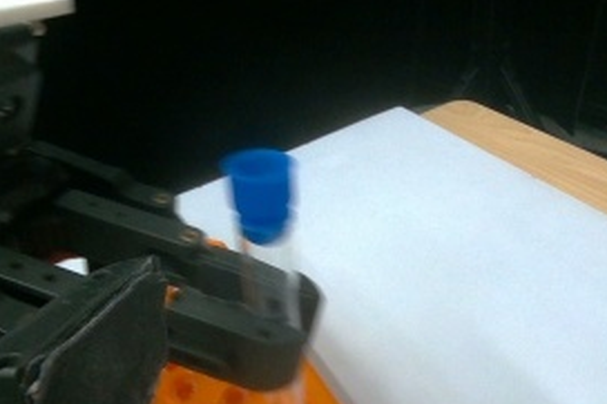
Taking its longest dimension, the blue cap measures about 2.1cm.
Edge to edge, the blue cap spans 1.3cm.
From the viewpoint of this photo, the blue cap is 10.9cm away.
